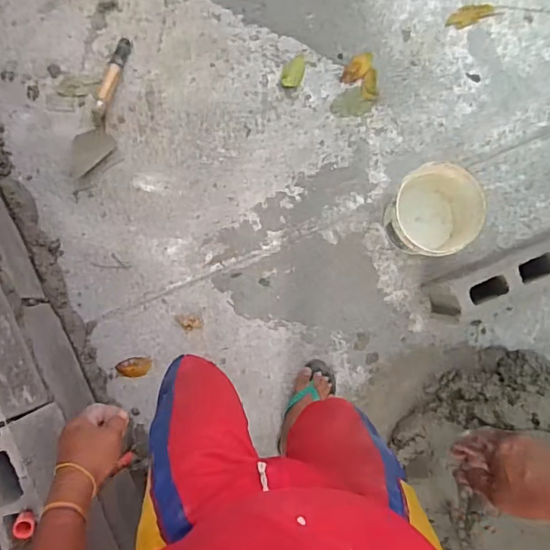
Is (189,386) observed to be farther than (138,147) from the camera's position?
No

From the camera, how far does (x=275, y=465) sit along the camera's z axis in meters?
0.600

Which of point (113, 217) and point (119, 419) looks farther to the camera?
point (113, 217)

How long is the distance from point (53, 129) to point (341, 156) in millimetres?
770

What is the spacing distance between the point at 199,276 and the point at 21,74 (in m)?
0.714

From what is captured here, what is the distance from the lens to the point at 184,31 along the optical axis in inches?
53.95

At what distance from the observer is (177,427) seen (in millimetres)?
669

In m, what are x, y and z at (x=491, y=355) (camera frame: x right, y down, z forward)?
(0.567, 0.215, 1.332)

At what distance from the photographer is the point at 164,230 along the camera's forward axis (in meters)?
1.328

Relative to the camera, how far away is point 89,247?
132.5 centimetres

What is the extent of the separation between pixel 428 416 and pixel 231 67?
1.047m

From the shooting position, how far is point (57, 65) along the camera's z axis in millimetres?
1357

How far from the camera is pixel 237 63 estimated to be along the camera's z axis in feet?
4.488

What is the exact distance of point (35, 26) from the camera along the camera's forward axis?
1.365 meters

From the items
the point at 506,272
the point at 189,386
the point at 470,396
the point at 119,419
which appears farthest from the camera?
the point at 470,396

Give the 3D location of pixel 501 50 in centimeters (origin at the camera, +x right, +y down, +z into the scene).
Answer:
(59.6, -58.7, 141.1)

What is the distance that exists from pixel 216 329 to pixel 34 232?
0.538 metres

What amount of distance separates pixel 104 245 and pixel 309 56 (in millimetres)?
731

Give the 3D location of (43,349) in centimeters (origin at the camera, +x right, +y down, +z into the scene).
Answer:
(-53.3, 17.3, 112.1)

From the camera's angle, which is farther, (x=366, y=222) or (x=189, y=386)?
(x=366, y=222)

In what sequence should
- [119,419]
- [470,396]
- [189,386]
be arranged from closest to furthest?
[119,419] < [189,386] < [470,396]

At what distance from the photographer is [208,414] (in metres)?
0.742

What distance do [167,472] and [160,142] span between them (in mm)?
970
